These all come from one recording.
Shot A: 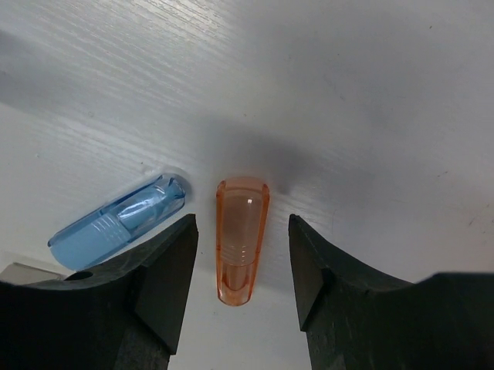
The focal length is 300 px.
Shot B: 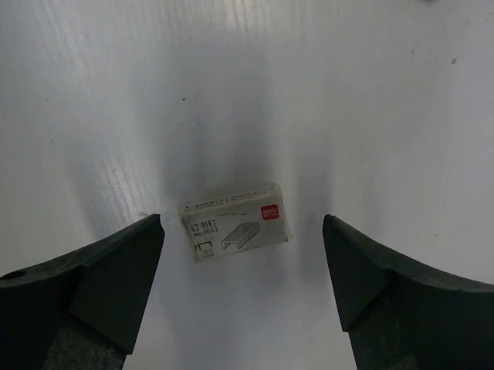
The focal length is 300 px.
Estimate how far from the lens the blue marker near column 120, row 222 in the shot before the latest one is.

about 156 millimetres

